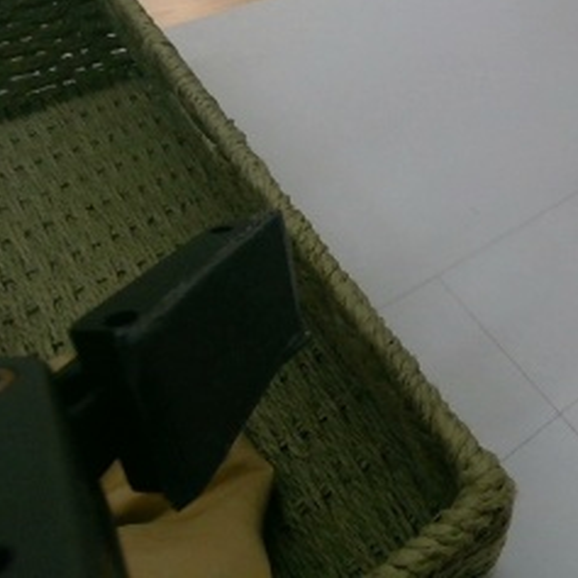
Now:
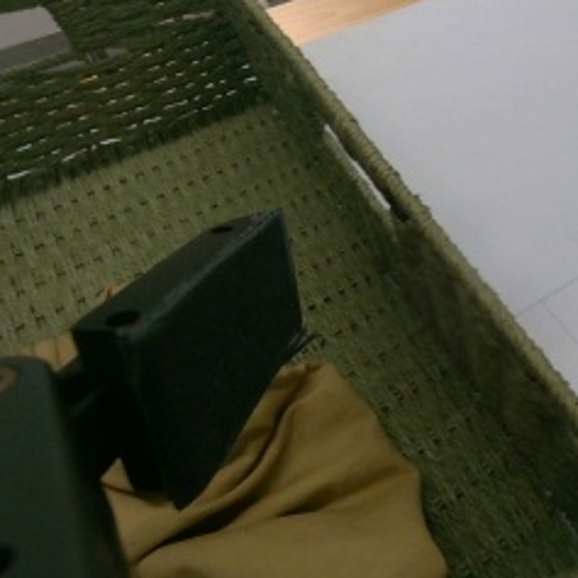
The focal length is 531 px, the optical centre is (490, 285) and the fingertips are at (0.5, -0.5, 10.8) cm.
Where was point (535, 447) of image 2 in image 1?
[410, 434]
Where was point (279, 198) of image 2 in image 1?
[143, 175]
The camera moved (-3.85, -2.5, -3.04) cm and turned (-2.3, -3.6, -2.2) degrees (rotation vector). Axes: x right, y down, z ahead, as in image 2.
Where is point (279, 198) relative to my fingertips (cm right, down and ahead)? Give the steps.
In image 1: (143, 175)
Lens distortion: small
With the camera's turn undone = (143, 175) rotated by (2.3, 3.6, 2.2) degrees = (190, 145)
Disparity in x = 190 - 279 = -89 px
Pixels from centre = 190 - 490 = -300 px
Depth = (focal length * move right - pixels from centre * move ahead) / disparity = (531 * (-3.85) - (-300) * (-3.04)) / (-89) = (-2044.35 - 912) / (-89) = -2956.35 / (-89) = 33.2 cm
Right of the camera = (x - centre x) * depth / focal length = (279 - 490) * 33.2 / 531 = -13.2 cm
Down from the camera = (y - centre y) * depth / focal length = (198 - 285) * 33.2 / 531 = -5.4 cm
From the fingertips = (right, down, depth) - fingertips = (-13.2, -5.4, 33.2) - (0.5, -0.5, 10.8) = (-13.7, -4.9, 22.4) cm
Between the fingers? no
